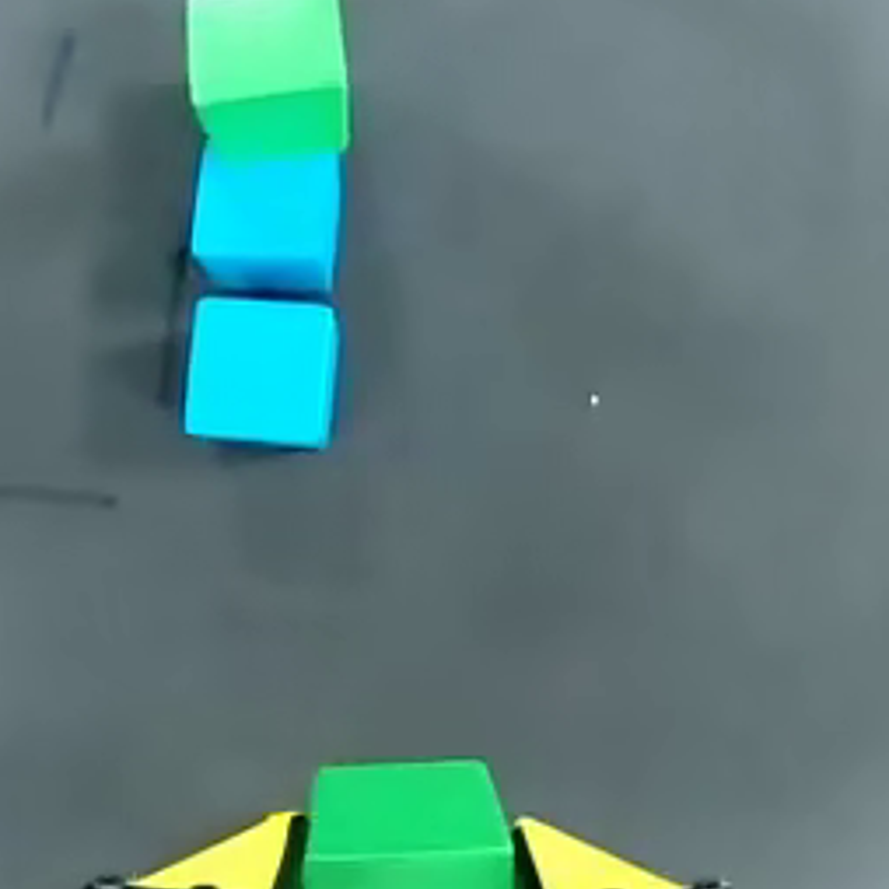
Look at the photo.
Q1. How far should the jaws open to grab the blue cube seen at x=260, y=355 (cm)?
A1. 3.1 centimetres

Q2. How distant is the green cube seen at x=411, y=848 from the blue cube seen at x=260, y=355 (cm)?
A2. 10.3 centimetres

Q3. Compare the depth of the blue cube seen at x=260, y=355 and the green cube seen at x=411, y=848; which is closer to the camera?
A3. The green cube

